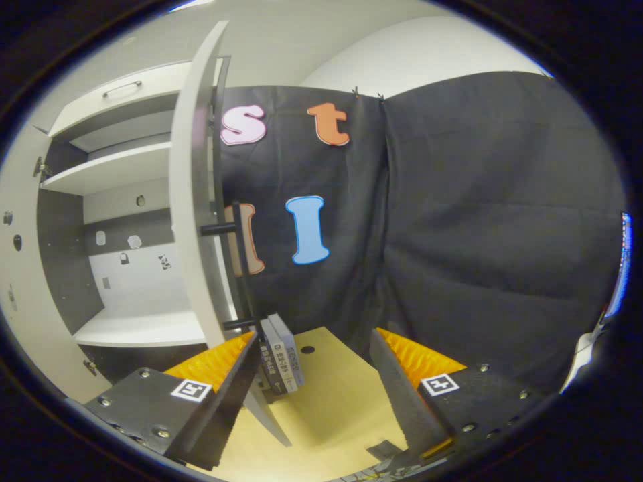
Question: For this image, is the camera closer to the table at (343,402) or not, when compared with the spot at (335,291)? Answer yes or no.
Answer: Yes

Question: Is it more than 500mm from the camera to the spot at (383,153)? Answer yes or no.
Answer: Yes

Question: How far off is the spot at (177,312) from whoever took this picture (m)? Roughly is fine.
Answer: Roughly 0.42m

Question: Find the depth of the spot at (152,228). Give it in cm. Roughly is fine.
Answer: Roughly 42cm

